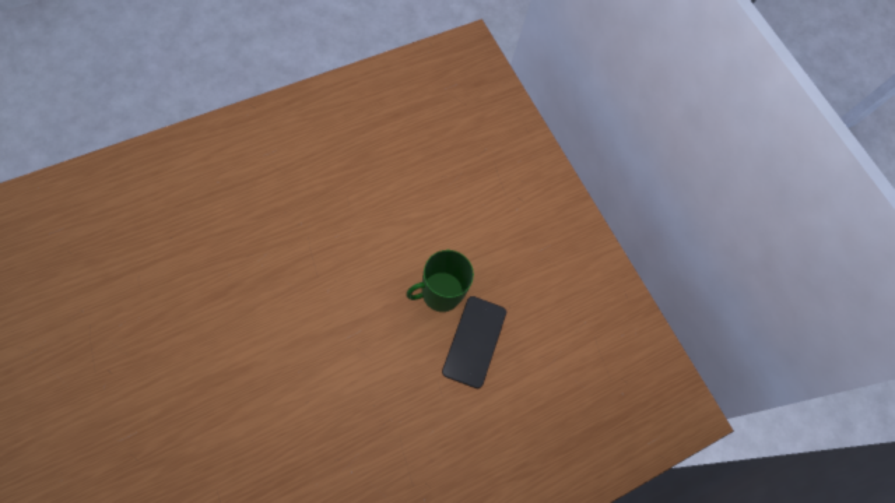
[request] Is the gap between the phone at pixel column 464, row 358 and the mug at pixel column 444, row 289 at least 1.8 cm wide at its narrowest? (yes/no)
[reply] no
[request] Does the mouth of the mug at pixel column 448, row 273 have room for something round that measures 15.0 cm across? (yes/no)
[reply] no
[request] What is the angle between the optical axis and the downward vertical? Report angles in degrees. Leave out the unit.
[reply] 22
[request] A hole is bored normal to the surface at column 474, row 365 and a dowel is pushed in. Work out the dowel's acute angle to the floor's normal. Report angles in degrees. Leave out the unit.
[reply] 0
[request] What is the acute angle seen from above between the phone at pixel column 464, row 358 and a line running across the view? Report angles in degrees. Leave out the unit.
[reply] 71
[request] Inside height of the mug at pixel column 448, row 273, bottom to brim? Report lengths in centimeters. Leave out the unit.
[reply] 10.4
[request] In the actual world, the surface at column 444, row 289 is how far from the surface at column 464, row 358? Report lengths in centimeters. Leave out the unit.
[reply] 13.1
